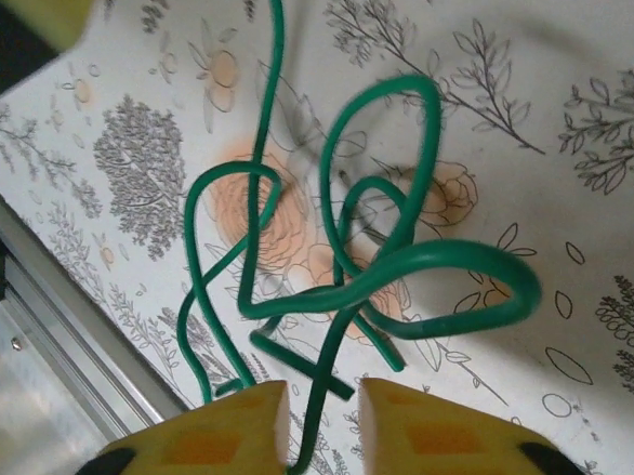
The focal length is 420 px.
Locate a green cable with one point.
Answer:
(349,272)

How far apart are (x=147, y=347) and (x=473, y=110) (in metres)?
0.18

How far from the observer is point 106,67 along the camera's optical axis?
15.6cm

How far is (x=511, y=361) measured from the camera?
0.332ft

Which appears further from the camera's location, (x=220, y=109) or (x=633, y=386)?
(x=220, y=109)

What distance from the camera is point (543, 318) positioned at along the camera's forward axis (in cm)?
9.4

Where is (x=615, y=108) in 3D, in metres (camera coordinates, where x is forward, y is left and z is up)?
(0.076, -0.055, 0.024)

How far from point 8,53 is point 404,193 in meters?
0.08

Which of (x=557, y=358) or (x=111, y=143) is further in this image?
(x=111, y=143)

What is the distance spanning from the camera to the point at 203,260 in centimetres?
15.6

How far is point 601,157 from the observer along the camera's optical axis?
7.9 cm

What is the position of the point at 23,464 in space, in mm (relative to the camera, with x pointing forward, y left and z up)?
(389, 273, -211)

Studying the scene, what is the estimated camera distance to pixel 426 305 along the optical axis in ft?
0.36

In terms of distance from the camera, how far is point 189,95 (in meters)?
0.14

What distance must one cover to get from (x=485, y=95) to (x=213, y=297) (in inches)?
4.54

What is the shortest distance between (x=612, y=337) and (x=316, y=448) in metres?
0.10

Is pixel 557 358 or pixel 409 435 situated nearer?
pixel 409 435

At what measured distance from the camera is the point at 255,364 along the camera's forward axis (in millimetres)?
157
